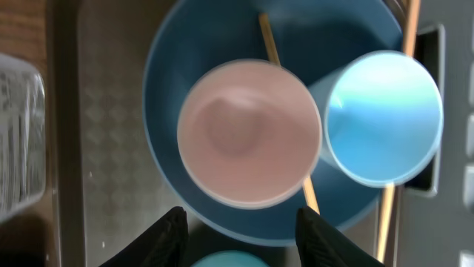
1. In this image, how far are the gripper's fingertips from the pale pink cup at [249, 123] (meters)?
Approximately 0.057 meters
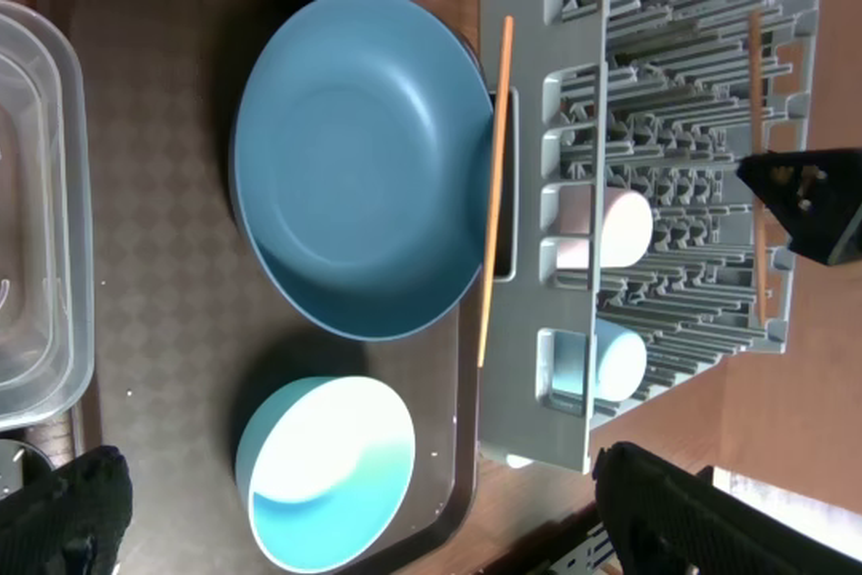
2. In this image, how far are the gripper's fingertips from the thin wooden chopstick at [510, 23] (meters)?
Approximately 0.341 meters
